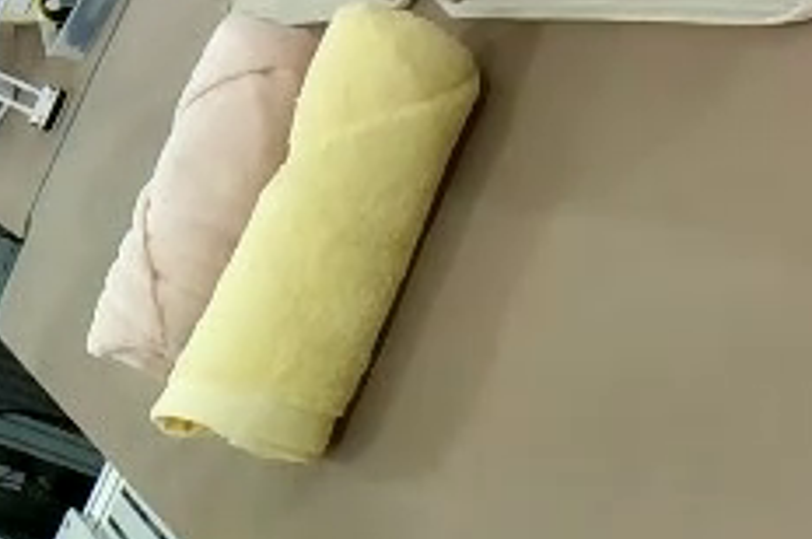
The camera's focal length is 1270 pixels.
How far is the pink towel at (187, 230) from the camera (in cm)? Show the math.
Actual size ≈ 21.1 cm
Endpoints: (130, 366), (276, 25)
Size in pixels = √((276 - 130)² + (366 - 25)²) = 371 px
Depth = focal length · actual size / size in pixels = 1270 · 21.1 / 371 = 72.2 cm
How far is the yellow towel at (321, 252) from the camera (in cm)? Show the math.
Actual size ≈ 20.8 cm
Endpoints: (235, 443), (427, 22)
Size in pixels = √((427 - 235)² + (443 - 22)²) = 463 px
Depth = focal length · actual size / size in pixels = 1270 · 20.8 / 463 = 57.1 cm
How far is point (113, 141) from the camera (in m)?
1.06
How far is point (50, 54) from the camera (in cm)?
223.9
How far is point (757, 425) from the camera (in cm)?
38.6
